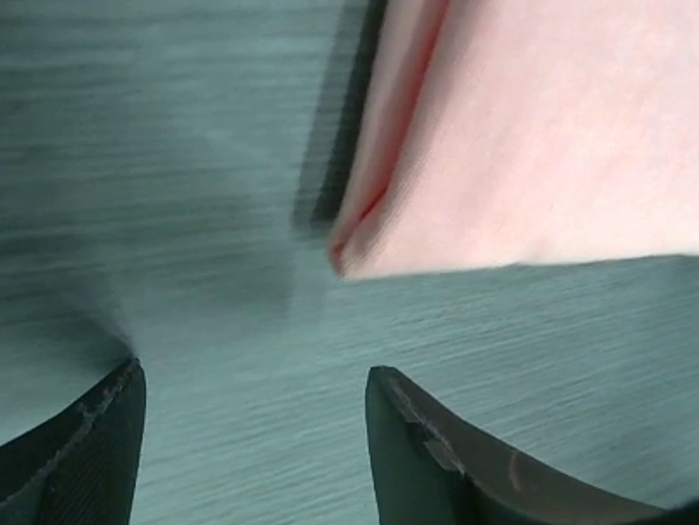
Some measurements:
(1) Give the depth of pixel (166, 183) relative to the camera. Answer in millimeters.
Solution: It's roughly 128 mm from the lens.
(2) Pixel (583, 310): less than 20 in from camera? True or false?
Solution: true
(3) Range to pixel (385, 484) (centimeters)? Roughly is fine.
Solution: I'd say 13 cm.
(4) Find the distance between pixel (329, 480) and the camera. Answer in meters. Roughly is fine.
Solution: The camera is 0.21 m from pixel (329, 480).
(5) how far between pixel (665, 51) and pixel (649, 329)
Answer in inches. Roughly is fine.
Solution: Straight line: 6 in.
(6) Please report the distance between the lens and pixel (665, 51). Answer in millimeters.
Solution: The camera is 161 mm from pixel (665, 51).
